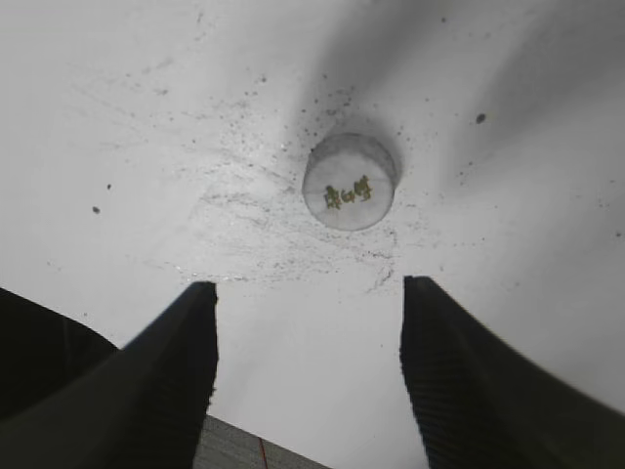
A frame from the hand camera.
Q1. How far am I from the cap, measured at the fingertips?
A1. 44 millimetres

